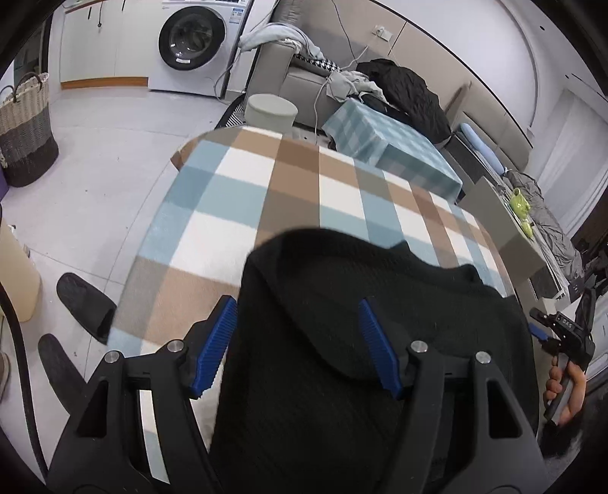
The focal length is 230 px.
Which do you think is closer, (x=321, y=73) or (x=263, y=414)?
(x=263, y=414)

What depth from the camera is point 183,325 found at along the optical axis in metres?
0.158

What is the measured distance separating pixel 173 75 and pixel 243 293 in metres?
2.055

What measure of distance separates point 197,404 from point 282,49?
1.708 m

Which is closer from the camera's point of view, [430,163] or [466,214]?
[466,214]

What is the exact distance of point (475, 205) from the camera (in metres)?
0.964

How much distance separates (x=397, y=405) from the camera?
15.0 cm

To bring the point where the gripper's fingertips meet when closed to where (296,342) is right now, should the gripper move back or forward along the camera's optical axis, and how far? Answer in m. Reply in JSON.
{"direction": "forward", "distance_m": 0.039}

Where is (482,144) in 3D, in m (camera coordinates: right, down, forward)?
(2.262, -1.196, 2.016)

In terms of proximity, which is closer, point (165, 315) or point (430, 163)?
point (165, 315)

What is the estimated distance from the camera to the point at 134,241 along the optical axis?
68.7 cm

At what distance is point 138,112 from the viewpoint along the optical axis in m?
1.163

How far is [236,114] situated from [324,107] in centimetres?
65.4

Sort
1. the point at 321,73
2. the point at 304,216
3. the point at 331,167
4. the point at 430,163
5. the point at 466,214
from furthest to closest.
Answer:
1. the point at 321,73
2. the point at 430,163
3. the point at 466,214
4. the point at 331,167
5. the point at 304,216

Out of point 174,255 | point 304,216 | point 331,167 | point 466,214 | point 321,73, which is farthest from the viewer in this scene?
point 321,73

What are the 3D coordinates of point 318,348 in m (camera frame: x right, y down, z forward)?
(0.014, 0.084, 0.168)

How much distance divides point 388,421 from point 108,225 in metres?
0.995

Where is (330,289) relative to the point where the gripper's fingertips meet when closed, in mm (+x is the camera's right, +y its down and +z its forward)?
(29, 12, 88)

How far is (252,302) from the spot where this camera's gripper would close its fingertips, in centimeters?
6.2

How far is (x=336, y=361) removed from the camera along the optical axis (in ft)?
0.541

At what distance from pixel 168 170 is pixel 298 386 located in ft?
3.665

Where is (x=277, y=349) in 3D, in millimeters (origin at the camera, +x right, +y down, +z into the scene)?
(-17, 82, 163)

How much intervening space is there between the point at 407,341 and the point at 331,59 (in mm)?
2429

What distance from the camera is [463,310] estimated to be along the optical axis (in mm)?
254

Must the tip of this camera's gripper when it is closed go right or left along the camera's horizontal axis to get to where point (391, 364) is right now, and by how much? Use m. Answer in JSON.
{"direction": "right", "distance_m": 0.031}

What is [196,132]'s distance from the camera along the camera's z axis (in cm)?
122.0

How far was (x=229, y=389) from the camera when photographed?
136mm
